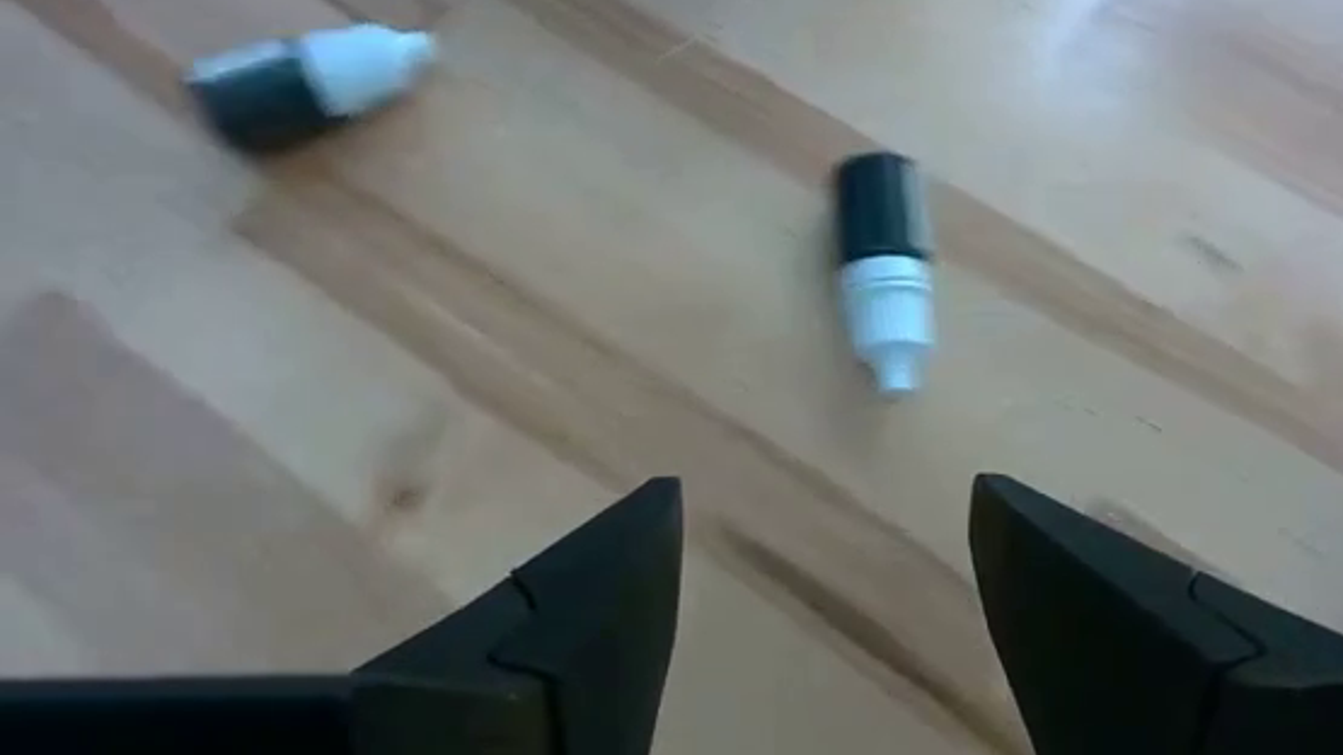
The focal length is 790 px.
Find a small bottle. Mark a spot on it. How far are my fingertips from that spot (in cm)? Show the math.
Where the fingertips would meet: at (846, 520), depth ≈ 10.9 cm
Small bottle: at (277, 88), depth ≈ 16.3 cm
Forward = object depth − fingertip depth = 16.3 − 10.9 = 5.4 cm
Right of the fingertips ≈ -11.3 cm
Down from the fingertips ≈ -8.1 cm
Total distance = √(forward² + right² + down²) = √(5.4² + (-11.3)² + (-8.1)²) = 14.9 cm
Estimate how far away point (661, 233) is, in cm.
17.0
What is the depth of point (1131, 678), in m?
0.068
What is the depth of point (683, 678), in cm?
14.0
